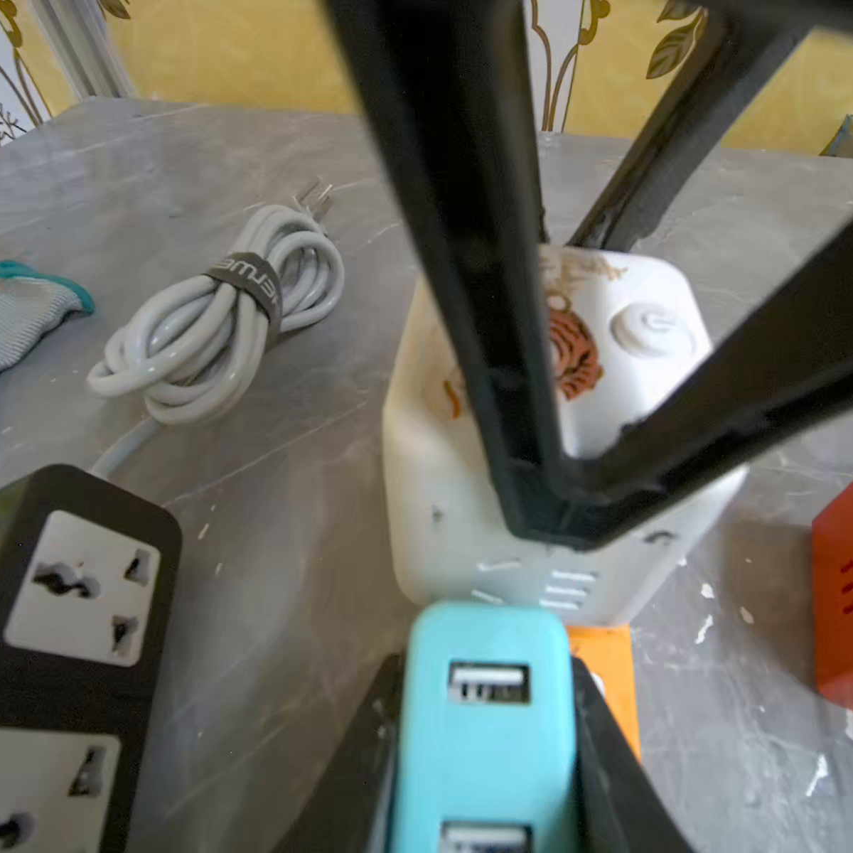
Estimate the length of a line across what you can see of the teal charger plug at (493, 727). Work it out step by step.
True size ~ 2.6 cm
Edges: (401, 727), (575, 727)
Size in the image = 575 - 401 = 174 px
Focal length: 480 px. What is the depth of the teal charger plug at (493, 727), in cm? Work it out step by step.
Depth = focal length * true size / size in the image = 480 * 2.6 / 174 = 7.2 cm
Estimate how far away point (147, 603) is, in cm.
14.5
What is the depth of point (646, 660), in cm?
15.4
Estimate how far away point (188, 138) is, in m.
0.402
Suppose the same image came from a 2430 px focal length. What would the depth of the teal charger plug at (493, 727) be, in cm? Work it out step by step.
Depth = focal length * true size / size in the image = 2430 * 2.6 / 174 = 36.3 cm
